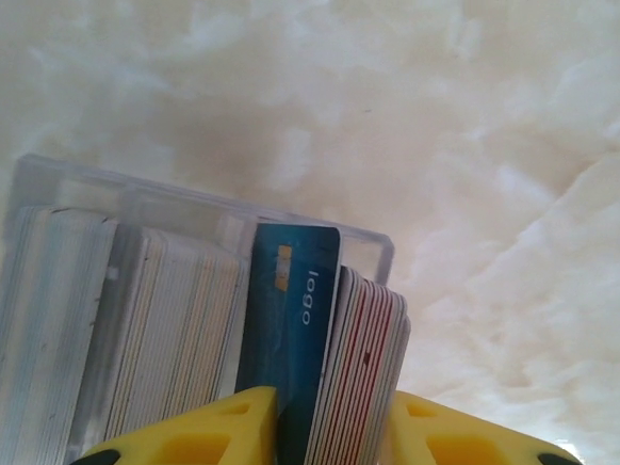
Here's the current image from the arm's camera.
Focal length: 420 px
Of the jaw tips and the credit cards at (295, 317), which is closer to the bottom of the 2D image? the jaw tips
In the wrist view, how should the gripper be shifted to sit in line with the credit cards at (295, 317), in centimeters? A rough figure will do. left: 1 centimetre, up: 2 centimetres
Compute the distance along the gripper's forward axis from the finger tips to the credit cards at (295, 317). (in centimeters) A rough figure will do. approximately 1 centimetre
